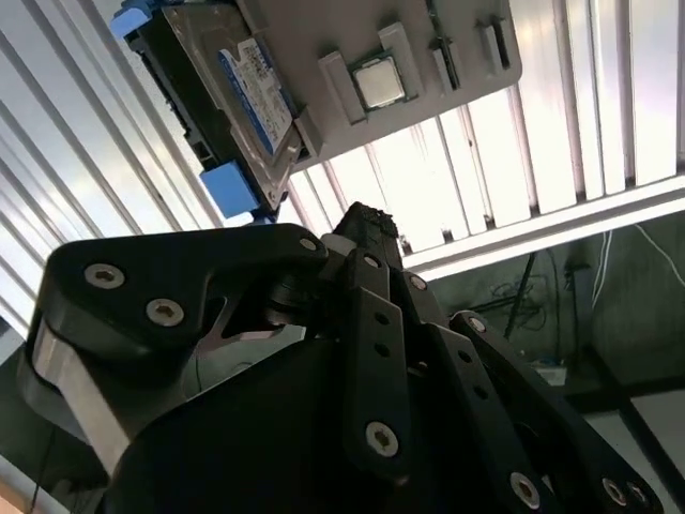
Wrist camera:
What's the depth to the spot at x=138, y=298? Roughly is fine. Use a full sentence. As far as I can tell, the spot at x=138, y=298 is 73 millimetres from the camera.
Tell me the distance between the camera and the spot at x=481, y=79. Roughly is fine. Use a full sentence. In camera coordinates, the spot at x=481, y=79 has a depth of 317 millimetres.
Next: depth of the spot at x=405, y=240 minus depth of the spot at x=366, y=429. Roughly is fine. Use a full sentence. Taking the spot at x=366, y=429 as the reference, the spot at x=405, y=240 is farther away by 342 millimetres.
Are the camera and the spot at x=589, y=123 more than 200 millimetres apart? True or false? True.
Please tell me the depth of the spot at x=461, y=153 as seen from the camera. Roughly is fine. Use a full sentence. The depth of the spot at x=461, y=153 is 358 millimetres.
